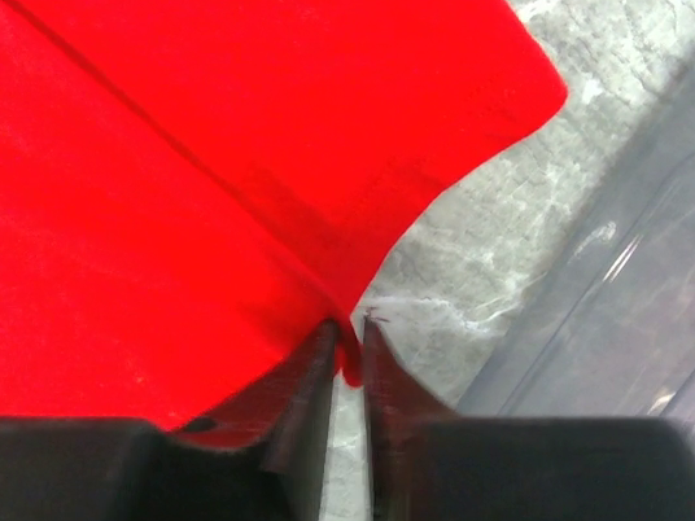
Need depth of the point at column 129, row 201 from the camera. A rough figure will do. 14 centimeters
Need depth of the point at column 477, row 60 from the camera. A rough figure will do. 15 centimeters
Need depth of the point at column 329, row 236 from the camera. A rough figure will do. 16 centimeters
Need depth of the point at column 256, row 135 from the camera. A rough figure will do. 14 centimeters
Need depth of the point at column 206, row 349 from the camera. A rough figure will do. 17 centimeters
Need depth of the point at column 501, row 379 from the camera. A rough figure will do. 22 centimeters
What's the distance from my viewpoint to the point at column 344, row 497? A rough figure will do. 22 centimeters
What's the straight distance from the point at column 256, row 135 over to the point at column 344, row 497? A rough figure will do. 16 centimeters
